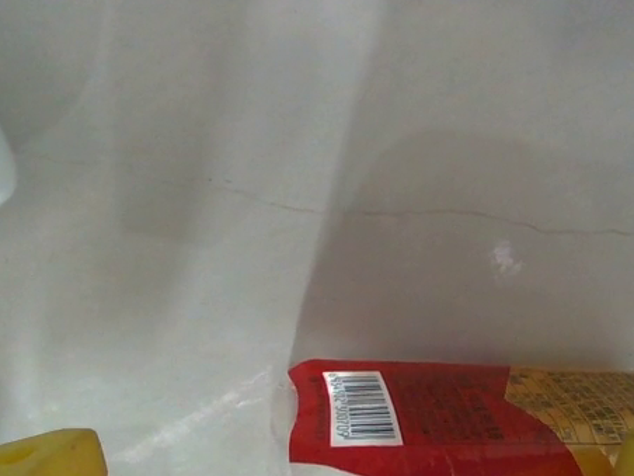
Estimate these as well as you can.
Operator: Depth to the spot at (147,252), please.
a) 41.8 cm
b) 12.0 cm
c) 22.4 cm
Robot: b
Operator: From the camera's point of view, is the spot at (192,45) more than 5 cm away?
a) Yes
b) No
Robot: a
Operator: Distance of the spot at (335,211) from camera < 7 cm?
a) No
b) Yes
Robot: a
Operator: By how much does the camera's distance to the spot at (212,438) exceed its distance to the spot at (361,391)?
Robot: 2.2 cm
